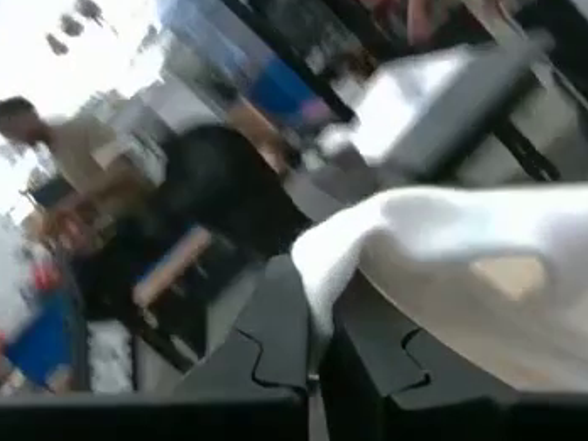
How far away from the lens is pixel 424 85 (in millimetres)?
953

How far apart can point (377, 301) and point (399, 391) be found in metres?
0.02

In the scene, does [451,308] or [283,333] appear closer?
[283,333]

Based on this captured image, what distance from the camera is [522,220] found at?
0.12m

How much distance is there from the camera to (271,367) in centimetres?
6.4

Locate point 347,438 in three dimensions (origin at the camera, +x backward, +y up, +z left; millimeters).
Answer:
(-79, -30, -7)

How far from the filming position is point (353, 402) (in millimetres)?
75

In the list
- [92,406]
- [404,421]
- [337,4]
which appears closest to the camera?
[92,406]

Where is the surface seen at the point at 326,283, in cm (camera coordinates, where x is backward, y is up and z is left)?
(-9.0, -1.0, -0.5)

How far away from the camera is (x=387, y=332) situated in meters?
0.07

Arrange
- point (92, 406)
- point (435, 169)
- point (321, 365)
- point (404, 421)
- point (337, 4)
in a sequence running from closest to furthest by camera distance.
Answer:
point (92, 406)
point (404, 421)
point (321, 365)
point (435, 169)
point (337, 4)

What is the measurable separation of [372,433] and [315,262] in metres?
0.04

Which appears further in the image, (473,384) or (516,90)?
(516,90)

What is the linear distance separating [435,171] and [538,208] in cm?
65.2

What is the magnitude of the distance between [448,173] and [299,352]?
0.72m

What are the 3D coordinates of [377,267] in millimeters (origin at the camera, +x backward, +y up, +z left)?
(-107, -9, -16)

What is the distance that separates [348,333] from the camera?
0.248 ft

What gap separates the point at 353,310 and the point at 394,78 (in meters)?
1.08

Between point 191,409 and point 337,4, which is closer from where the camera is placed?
point 191,409

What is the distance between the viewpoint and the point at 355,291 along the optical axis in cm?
8.8

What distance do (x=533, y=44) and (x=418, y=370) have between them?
32.36 inches

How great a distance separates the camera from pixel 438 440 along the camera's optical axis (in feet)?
0.16

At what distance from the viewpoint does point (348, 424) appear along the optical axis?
0.258 feet
